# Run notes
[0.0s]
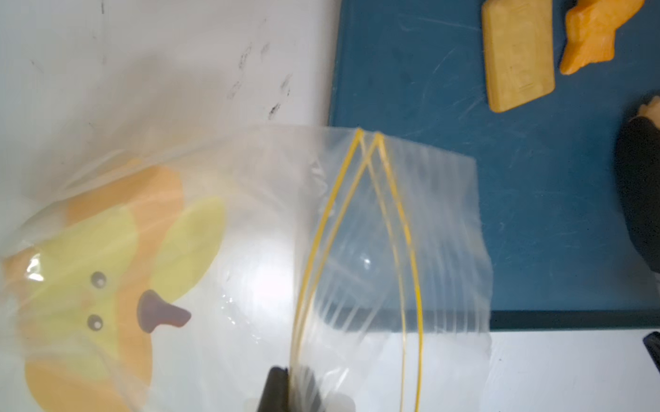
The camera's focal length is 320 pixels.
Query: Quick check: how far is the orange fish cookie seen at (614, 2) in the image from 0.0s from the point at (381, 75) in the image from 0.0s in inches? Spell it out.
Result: five inches
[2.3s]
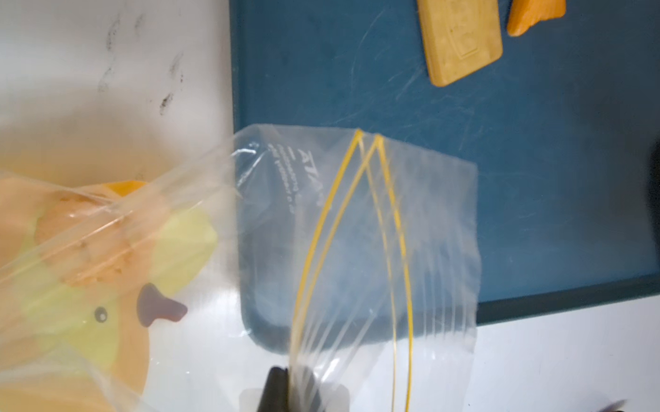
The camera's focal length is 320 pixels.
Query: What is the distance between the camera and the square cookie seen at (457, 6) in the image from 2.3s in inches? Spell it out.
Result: six inches
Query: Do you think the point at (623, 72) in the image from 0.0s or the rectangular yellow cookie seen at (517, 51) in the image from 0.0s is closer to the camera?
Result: the rectangular yellow cookie seen at (517, 51) in the image from 0.0s
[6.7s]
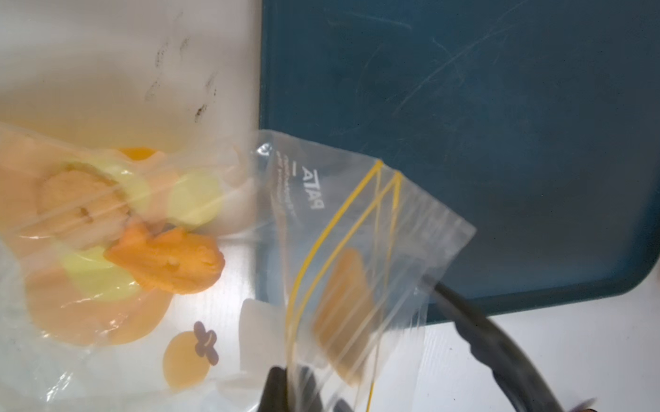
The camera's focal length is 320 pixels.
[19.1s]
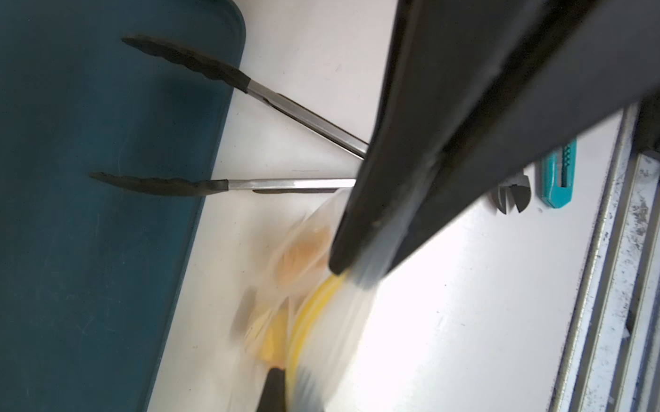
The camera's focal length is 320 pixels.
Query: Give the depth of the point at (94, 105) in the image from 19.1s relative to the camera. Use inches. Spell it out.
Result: nine inches
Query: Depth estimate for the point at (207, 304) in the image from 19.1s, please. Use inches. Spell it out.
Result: nine inches
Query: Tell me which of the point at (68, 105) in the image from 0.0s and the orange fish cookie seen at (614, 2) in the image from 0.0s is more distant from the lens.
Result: the orange fish cookie seen at (614, 2) in the image from 0.0s
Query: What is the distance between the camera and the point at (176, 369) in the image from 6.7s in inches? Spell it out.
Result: eight inches
